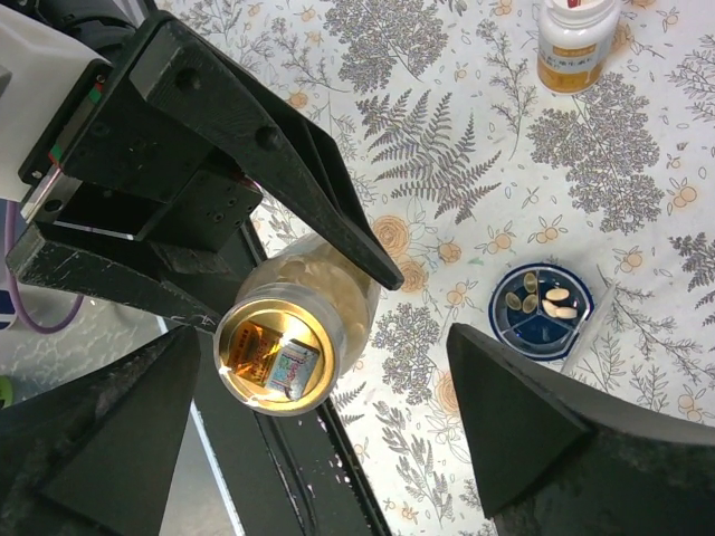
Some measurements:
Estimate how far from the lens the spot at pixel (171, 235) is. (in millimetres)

206

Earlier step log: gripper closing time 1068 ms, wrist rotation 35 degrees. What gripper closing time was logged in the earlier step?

1068 ms

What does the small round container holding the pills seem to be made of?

Plastic

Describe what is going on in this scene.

A black robot gripper is holding a jar over a table covered with a pale cloth printed with plants and flowers. An open round pill case with a few pills in it sits on the cloth, and a white-topped bottle stands near the top edge. Dark gripper fingers from the camera's own side reach in from the lower corners.

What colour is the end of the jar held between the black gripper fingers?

The end of the jar is shiny gold.

